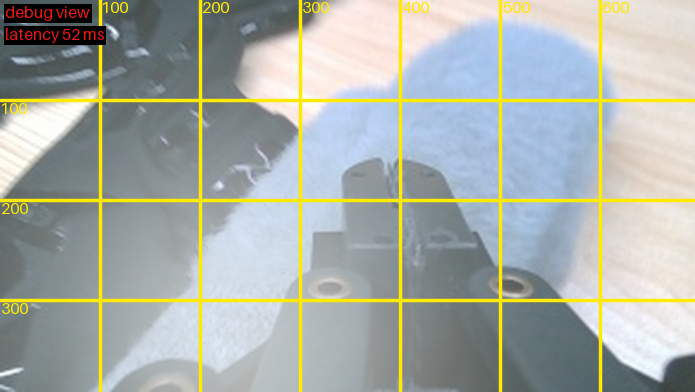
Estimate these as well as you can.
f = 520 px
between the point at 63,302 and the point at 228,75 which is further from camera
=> point at 228,75
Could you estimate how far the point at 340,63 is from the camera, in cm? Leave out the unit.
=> 23.8
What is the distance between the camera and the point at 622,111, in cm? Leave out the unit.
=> 21.9
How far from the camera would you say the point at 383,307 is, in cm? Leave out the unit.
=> 8.0
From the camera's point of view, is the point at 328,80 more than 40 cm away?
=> no
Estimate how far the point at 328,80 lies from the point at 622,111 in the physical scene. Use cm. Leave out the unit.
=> 12.7
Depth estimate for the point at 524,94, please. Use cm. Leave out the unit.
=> 17.6
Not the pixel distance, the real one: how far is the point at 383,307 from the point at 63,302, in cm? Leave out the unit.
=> 11.8
